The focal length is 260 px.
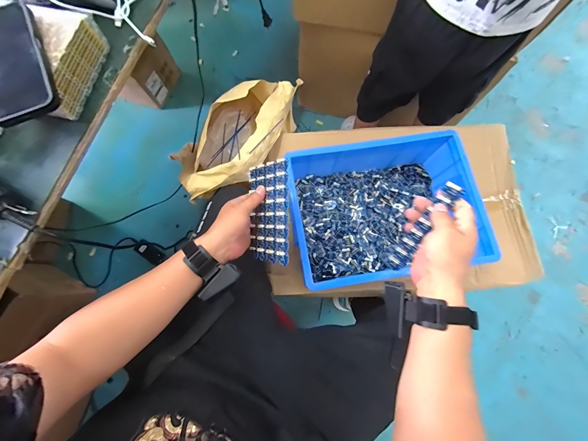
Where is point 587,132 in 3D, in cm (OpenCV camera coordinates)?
(131.1, -39.3, 114.5)

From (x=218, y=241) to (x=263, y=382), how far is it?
36.4 cm

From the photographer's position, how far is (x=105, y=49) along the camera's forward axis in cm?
39.3

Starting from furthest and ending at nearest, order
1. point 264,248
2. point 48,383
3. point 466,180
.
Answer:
point 466,180 > point 264,248 > point 48,383

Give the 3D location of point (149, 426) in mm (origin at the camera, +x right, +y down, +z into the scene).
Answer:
(-167, 237, 296)

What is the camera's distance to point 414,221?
1.323ft

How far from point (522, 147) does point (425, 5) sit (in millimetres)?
958

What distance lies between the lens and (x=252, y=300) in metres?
0.621

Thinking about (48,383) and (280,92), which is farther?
(280,92)

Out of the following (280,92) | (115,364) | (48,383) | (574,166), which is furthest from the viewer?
(574,166)

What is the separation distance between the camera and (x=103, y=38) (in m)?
0.386

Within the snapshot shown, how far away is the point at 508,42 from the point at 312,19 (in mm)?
542

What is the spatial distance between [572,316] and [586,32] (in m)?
1.354

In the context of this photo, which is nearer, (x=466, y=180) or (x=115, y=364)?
(x=115, y=364)

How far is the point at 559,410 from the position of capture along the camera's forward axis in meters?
0.896

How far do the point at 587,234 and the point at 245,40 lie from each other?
5.588ft

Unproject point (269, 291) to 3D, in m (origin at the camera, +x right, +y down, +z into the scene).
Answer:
(-0.060, 0.173, 0.624)

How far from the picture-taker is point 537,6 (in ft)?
1.570

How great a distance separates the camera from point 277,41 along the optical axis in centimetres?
117.8

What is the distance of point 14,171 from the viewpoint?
0.355 m

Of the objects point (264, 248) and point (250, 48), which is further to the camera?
point (250, 48)

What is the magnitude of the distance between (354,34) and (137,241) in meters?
1.124

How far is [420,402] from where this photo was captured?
0.958 ft
